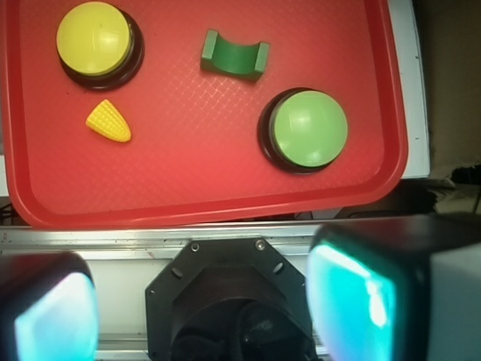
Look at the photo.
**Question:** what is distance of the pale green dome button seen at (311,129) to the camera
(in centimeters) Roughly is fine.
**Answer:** ~25 cm

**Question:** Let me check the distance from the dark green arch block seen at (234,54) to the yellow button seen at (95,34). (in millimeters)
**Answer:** ~126 mm

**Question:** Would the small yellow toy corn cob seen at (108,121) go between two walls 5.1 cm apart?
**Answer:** yes

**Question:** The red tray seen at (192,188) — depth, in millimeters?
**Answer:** ~286 mm

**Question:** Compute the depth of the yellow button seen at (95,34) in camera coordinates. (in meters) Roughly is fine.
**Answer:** ~0.25 m

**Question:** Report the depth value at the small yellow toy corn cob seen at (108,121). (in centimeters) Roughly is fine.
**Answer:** ~27 cm

